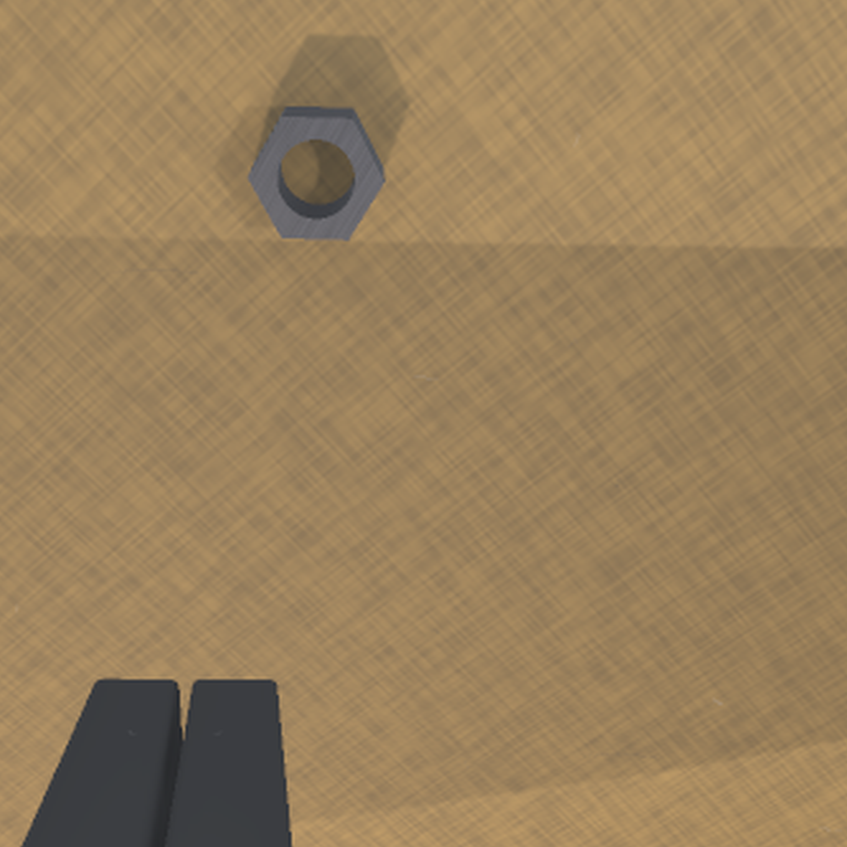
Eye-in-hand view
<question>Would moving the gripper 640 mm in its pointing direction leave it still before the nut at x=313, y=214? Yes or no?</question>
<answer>No.</answer>
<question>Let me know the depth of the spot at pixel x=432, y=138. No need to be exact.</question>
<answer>Depth: 335 mm.</answer>
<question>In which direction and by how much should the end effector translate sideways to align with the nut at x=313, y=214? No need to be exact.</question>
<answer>Something like 6 mm right.</answer>
